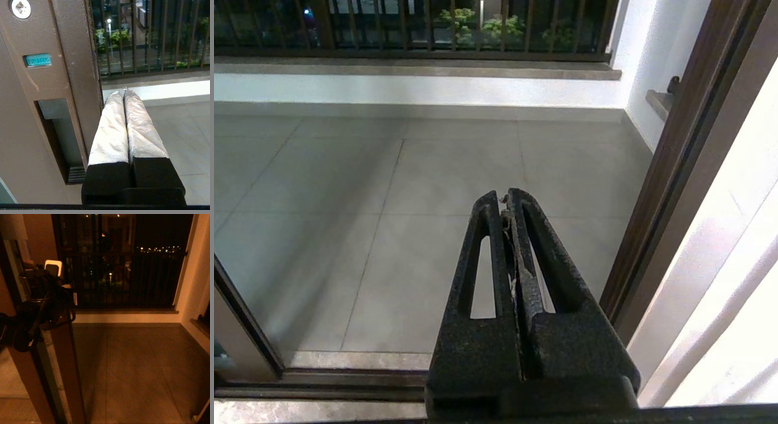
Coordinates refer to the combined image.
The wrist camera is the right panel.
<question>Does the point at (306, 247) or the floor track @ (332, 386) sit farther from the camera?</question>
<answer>The point at (306, 247)</answer>
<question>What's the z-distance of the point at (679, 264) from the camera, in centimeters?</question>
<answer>Around 75.6 cm</answer>
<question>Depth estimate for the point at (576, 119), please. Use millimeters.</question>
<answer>Around 1829 mm</answer>
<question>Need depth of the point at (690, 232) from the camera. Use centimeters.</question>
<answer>Around 69.2 cm</answer>
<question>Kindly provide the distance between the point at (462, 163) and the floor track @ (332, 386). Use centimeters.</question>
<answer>Around 95.7 cm</answer>
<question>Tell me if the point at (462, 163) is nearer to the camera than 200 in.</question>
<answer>Yes</answer>
